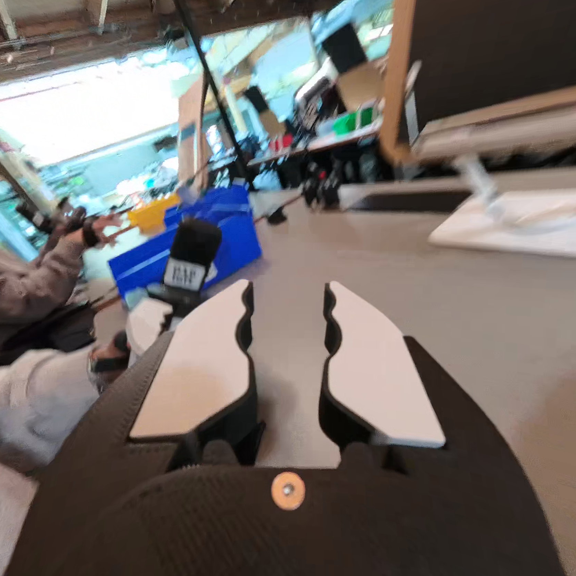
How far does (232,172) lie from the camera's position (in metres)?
4.45

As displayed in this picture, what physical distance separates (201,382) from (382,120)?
0.44m

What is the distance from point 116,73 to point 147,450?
7076mm

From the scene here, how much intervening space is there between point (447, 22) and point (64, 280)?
1.07 m

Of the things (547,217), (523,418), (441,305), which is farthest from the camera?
(547,217)

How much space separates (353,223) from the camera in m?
0.59

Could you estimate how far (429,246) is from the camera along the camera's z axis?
0.41 meters

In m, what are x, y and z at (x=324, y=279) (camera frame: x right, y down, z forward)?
(0.057, -0.011, 0.432)

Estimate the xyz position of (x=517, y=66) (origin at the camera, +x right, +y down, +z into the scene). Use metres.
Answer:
(0.215, -0.206, 0.268)

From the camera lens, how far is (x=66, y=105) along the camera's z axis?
16.434 ft

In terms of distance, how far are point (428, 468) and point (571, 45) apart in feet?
1.20

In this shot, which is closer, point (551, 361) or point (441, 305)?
point (551, 361)

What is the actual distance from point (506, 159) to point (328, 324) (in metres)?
2.35

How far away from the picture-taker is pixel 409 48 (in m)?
0.35

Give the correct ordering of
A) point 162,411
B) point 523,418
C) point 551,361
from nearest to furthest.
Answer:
point 162,411 → point 523,418 → point 551,361

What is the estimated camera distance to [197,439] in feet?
0.20

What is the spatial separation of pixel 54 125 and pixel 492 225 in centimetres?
691.4

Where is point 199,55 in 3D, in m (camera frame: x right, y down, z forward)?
(-0.449, -1.160, 1.454)

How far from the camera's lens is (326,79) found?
2020 mm

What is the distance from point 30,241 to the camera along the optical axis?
15.445 feet

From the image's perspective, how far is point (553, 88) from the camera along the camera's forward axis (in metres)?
0.25

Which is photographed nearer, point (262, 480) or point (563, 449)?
point (262, 480)

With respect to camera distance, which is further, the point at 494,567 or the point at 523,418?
the point at 523,418
